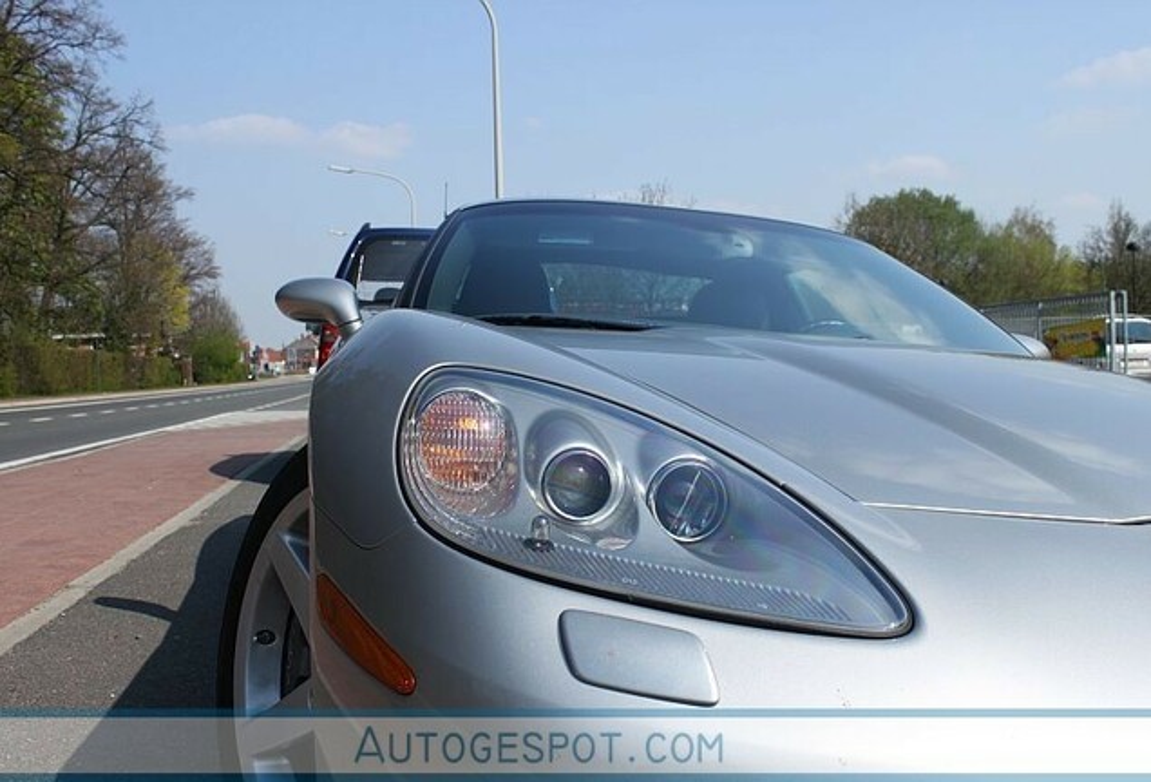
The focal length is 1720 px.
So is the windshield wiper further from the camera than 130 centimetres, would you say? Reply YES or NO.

YES

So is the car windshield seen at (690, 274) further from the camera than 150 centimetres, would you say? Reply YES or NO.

YES

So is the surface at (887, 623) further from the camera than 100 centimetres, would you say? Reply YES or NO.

YES

